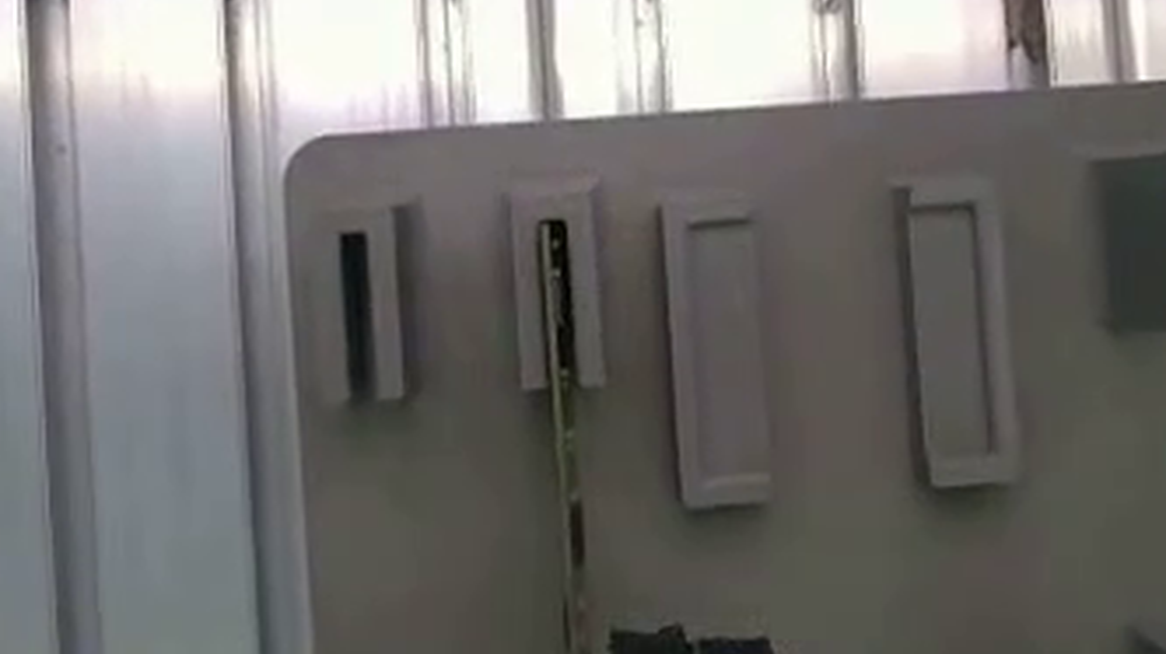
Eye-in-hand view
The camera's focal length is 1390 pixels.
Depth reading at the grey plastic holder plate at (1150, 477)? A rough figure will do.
28 cm

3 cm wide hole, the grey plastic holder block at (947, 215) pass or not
yep

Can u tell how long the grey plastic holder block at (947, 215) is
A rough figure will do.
6 cm

